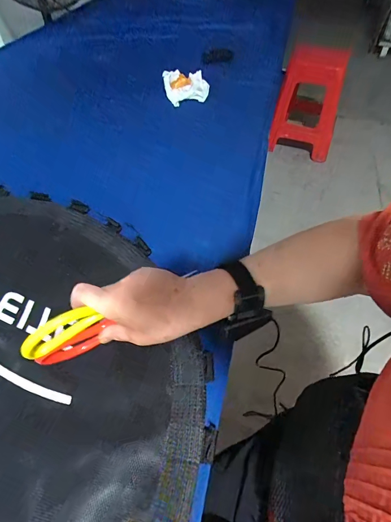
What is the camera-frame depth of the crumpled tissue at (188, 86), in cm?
89.3
